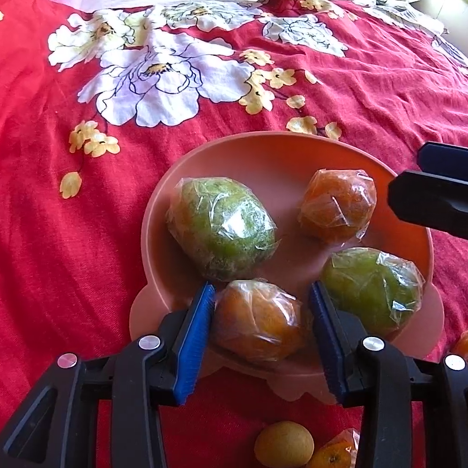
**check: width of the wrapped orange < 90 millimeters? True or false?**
True

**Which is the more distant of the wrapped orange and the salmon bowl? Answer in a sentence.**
That's the salmon bowl.

